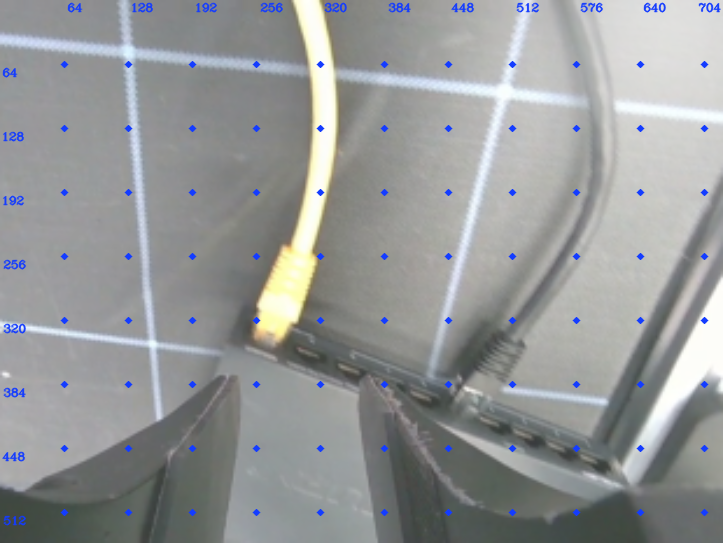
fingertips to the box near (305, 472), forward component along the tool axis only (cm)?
0.7 cm
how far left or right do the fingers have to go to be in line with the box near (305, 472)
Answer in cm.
0.1 cm to the right
